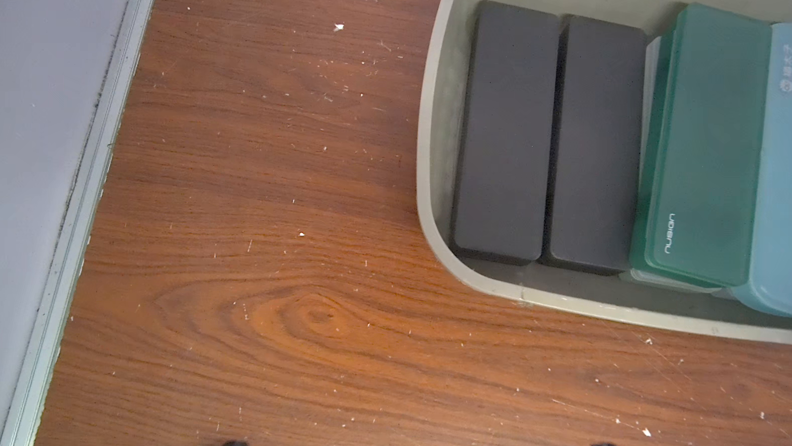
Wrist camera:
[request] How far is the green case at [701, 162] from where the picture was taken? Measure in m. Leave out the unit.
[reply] 0.249
